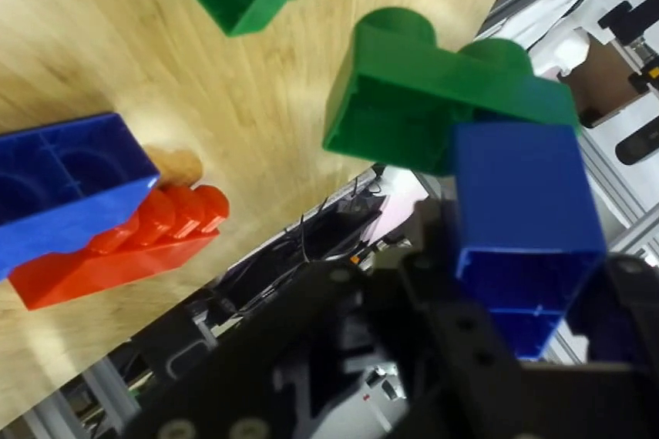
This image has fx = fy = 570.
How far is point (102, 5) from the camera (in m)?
0.167
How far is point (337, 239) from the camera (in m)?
0.996
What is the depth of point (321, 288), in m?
0.114
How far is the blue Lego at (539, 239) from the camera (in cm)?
13.3
